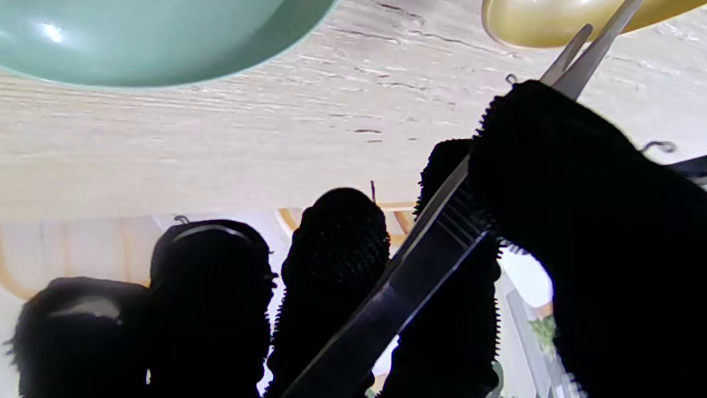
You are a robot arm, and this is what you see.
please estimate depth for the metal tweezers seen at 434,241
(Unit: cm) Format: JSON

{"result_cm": 9.2}

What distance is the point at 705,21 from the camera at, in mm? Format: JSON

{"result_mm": 244}

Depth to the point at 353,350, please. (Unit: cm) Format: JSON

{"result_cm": 9.0}

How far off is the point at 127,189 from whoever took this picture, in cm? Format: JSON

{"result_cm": 34.1}

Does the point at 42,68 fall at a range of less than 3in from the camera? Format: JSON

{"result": false}

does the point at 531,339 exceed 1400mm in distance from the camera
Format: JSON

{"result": false}

